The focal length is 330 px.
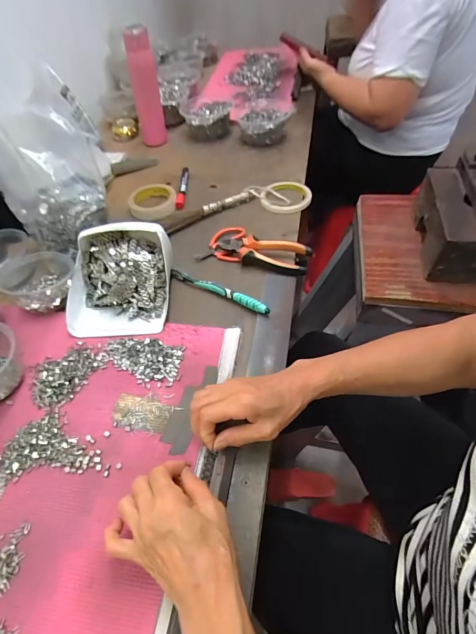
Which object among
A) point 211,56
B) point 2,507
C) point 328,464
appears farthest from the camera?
point 211,56

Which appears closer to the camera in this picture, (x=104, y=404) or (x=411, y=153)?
(x=104, y=404)

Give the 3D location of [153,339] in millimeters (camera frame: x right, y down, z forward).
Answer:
(-123, 35, 461)

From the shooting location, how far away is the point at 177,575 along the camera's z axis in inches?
8.86

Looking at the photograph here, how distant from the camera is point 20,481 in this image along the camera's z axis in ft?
1.102

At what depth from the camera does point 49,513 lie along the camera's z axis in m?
0.318

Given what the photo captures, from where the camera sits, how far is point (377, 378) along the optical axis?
374 millimetres

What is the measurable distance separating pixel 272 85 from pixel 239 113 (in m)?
0.245

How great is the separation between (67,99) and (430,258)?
866mm

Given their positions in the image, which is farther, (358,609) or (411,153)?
(411,153)

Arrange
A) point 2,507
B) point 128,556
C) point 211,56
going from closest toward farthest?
point 128,556, point 2,507, point 211,56

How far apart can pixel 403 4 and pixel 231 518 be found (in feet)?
3.514

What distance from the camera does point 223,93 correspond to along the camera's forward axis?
110.5cm

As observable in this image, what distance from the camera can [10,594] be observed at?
0.268 m

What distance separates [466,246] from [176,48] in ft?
4.308

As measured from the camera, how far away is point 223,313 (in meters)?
0.513

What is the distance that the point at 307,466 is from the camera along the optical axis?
0.989 m

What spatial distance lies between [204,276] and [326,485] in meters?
0.762

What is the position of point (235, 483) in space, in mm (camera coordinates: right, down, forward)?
(-5, 185, 348)

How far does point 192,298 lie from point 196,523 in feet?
1.154

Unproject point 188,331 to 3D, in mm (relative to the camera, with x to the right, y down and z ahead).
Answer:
(-76, 25, 474)

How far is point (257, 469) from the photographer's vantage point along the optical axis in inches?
14.06

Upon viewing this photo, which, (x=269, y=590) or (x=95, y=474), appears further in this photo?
(x=269, y=590)
